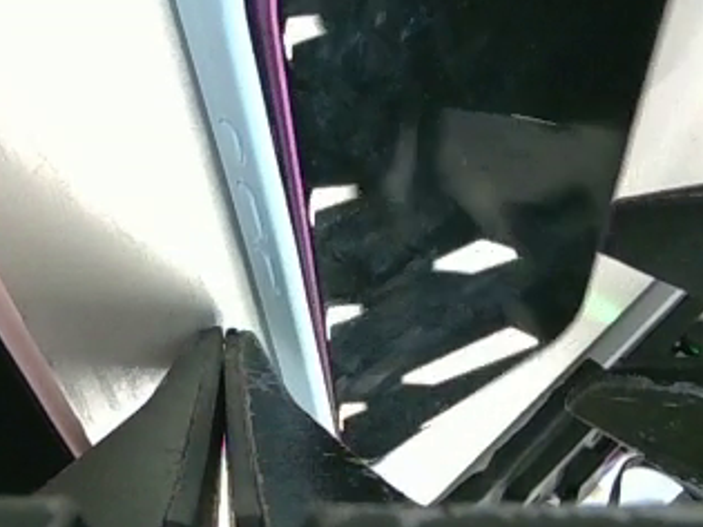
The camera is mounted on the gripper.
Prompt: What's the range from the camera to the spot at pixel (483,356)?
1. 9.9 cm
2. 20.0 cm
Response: 2

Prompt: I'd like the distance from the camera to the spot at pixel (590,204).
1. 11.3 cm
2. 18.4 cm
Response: 2

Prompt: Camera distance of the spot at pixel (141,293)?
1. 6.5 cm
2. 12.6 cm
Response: 2

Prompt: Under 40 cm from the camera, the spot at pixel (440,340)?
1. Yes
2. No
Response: 1

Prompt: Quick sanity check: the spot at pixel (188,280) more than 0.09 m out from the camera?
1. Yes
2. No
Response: 1

